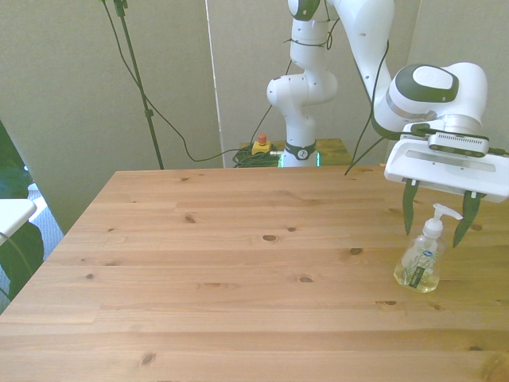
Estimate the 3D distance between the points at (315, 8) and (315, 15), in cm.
3.3
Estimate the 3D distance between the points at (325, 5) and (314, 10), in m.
0.03
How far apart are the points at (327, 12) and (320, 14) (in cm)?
1.8
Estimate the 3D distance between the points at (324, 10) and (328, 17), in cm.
3.7
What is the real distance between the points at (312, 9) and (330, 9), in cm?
5.1
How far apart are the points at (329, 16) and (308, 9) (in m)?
0.07
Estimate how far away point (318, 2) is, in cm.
74.7
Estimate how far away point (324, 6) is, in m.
0.77
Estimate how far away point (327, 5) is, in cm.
77.0
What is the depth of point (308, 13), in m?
0.78
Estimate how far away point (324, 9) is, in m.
0.78
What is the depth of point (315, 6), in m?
0.76
